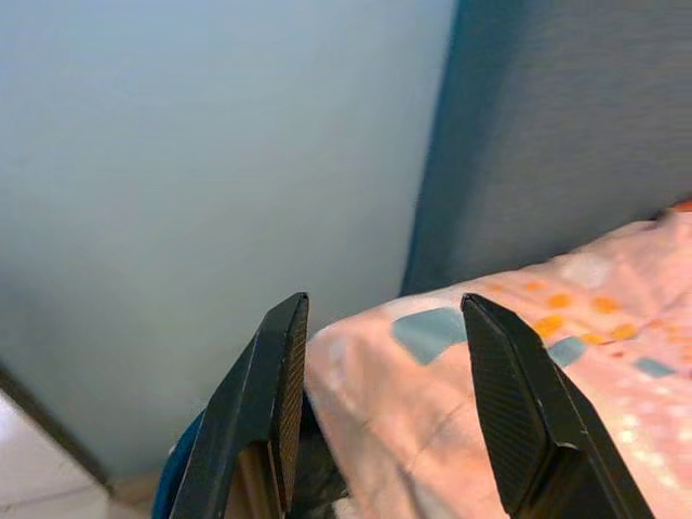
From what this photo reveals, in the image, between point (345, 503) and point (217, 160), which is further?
point (345, 503)

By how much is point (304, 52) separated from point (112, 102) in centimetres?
13.7

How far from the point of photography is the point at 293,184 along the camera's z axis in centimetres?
39.3

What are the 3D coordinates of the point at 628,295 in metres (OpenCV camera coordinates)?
(0.187, 0.027, 0.290)

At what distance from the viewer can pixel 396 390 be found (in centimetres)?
27.3

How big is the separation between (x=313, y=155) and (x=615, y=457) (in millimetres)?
339

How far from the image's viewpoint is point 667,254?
309mm

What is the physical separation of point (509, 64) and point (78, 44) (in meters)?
0.267

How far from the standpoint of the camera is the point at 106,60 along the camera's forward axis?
284mm

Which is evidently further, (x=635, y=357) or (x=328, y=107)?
(x=328, y=107)

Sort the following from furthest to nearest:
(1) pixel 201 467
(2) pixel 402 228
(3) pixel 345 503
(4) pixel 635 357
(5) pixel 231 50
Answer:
(3) pixel 345 503, (2) pixel 402 228, (5) pixel 231 50, (4) pixel 635 357, (1) pixel 201 467

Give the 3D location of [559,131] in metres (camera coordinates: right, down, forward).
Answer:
(0.144, -0.083, 0.296)

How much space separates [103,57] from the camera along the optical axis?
0.282m

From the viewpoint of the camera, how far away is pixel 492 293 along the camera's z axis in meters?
0.311

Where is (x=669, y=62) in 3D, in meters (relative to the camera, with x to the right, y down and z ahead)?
(0.205, -0.122, 0.278)

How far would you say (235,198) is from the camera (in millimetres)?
387

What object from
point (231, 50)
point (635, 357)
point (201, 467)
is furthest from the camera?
point (231, 50)

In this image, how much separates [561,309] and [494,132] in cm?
12.5

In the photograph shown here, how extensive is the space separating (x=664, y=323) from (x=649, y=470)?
9.8 cm

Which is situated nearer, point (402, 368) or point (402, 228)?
point (402, 368)

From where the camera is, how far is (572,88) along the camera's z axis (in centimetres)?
27.4

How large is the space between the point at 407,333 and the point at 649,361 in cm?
13.6

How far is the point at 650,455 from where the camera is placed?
0.691ft
